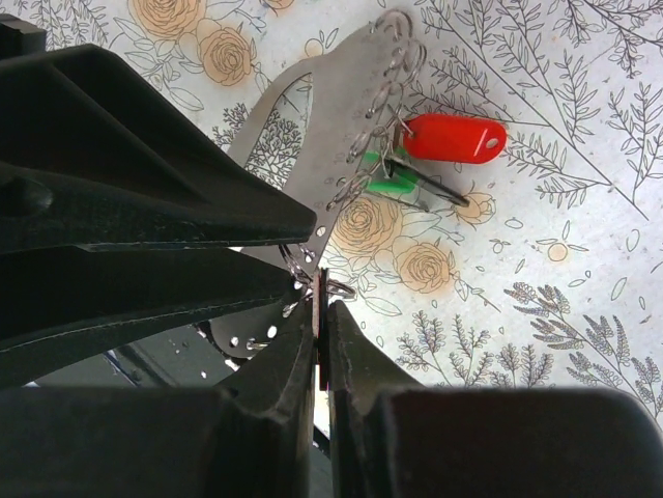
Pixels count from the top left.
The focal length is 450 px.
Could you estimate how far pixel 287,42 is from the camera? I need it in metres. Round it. 0.22 m
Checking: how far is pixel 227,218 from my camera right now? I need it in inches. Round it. 4 in
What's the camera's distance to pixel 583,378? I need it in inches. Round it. 9 in
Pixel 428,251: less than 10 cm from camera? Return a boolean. false
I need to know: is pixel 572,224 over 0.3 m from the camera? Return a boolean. false
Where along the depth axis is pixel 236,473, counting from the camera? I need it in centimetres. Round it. 3 cm
